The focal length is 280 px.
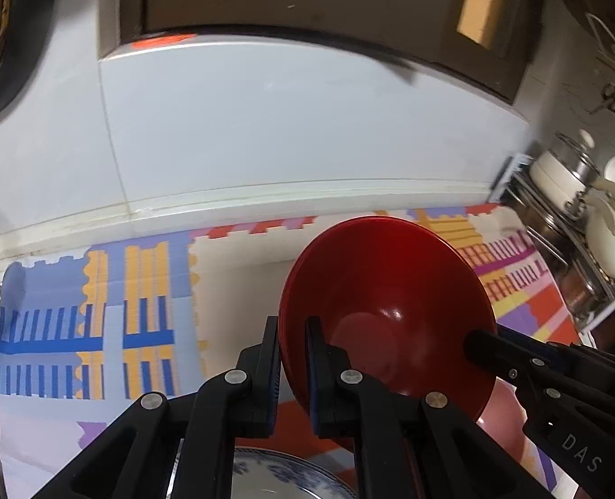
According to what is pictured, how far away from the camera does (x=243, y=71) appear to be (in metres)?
0.231

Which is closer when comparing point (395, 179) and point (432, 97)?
point (432, 97)

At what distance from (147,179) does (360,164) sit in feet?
0.939

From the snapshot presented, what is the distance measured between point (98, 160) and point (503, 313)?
1.970 feet

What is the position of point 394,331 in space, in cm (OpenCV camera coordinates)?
(5.5, 5.2, 16.3)

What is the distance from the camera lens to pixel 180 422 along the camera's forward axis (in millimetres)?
60

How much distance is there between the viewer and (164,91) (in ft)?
0.706

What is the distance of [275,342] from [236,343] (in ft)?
0.625

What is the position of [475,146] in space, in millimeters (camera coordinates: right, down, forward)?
(324, -197, 429)

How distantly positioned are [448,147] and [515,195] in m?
0.238

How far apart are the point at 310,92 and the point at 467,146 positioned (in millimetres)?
326

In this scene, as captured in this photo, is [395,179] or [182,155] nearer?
[182,155]

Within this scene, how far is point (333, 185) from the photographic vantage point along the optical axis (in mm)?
392

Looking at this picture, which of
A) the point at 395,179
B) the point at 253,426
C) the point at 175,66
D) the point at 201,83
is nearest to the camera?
the point at 253,426

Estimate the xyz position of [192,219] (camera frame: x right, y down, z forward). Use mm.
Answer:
(-147, -40, 333)

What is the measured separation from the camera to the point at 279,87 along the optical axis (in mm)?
258

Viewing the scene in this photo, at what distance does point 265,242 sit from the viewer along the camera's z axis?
353mm

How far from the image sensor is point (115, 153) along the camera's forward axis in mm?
237

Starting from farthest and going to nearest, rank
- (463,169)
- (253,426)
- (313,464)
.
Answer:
1. (463,169)
2. (313,464)
3. (253,426)

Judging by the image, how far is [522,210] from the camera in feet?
1.513

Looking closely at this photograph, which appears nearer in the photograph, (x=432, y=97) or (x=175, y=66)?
(x=175, y=66)

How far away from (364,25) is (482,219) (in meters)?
0.471

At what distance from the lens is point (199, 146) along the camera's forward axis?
0.278 metres
